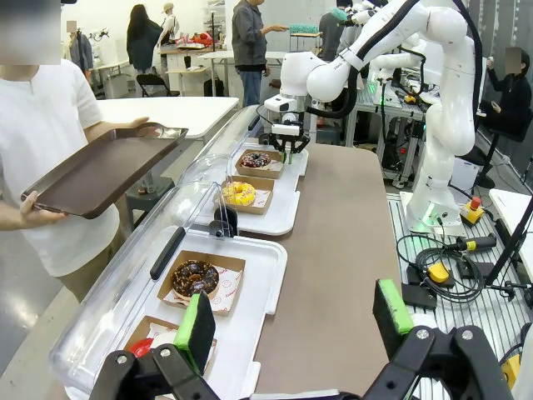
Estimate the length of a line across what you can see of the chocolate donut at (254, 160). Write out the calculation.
True span ≈ 9.1 cm
Opposite edges: (241, 160), (270, 160)
Span in the image = 270 - 241 = 29 px
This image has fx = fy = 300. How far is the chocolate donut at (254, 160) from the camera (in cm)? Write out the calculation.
Depth = focal length × true span / span in the image = 300 × 9.1 / 29 = 94.1 cm
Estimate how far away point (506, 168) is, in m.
2.860
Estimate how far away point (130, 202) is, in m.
1.743
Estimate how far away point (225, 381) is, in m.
0.416
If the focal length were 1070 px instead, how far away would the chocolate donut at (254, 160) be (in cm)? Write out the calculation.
Depth = focal length × true span / span in the image = 1070 × 9.1 / 29 = 335.8 cm
